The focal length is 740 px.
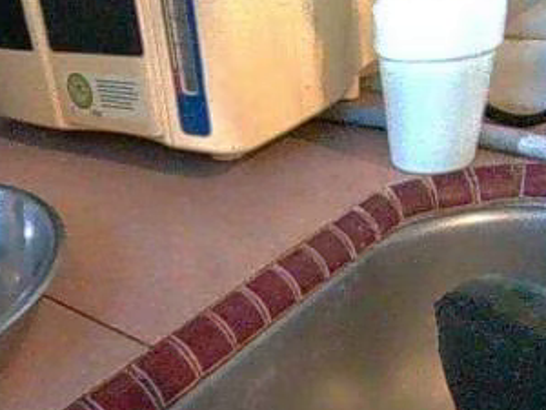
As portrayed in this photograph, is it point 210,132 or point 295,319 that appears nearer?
point 295,319

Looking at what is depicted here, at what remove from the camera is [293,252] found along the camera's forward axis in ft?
0.97

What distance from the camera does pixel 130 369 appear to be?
23.2 cm

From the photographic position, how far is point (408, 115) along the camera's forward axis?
33.6 centimetres

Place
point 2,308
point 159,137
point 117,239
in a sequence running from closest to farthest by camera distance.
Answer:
point 2,308 → point 117,239 → point 159,137

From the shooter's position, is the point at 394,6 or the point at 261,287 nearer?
the point at 261,287

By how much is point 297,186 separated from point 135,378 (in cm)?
14.3

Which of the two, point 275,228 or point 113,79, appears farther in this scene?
point 113,79

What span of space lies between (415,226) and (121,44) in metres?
0.16

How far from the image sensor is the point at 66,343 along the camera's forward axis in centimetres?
24.5

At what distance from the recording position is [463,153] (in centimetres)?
34.1

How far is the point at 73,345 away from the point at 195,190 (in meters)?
0.12

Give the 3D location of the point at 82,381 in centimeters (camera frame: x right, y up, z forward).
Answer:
(-6.2, -5.8, 22.9)

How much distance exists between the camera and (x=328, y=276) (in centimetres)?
29.4

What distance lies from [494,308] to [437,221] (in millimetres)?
237

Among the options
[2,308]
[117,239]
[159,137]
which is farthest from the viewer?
[159,137]

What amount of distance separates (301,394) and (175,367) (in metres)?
0.07

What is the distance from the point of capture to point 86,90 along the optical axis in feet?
1.22

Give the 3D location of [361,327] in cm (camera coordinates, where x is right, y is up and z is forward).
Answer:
(3.6, -5.1, 30.7)

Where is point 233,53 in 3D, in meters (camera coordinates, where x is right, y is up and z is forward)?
(-0.018, 0.065, 0.321)

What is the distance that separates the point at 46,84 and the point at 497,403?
1.134 feet

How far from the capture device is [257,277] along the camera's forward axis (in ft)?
0.91

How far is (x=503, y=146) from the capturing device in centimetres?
35.1
